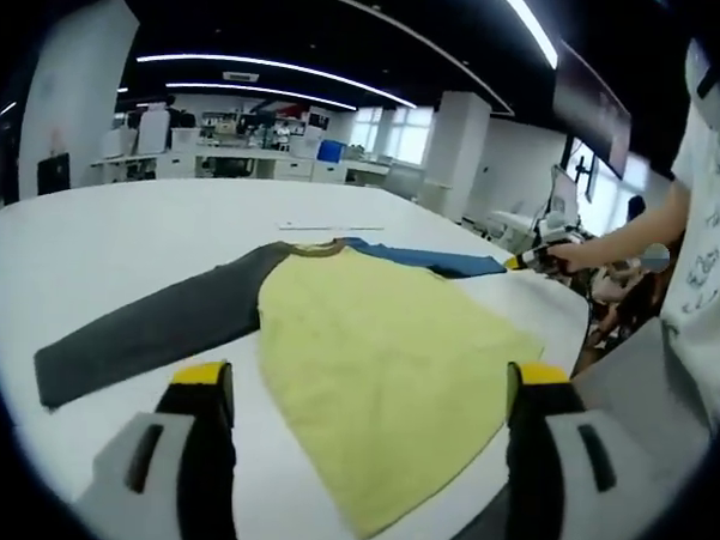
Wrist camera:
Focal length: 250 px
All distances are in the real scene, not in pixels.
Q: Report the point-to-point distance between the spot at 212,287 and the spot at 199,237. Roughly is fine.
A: 187 millimeters.
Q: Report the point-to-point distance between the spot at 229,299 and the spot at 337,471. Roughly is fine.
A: 232 millimeters.
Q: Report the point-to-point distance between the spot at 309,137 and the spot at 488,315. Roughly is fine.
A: 2565 millimeters.
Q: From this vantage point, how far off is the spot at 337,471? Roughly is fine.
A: 143 millimeters.
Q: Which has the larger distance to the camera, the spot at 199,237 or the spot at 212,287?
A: The spot at 199,237.
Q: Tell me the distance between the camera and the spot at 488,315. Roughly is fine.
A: 385 millimeters.
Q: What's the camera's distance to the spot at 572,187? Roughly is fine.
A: 766 millimeters.
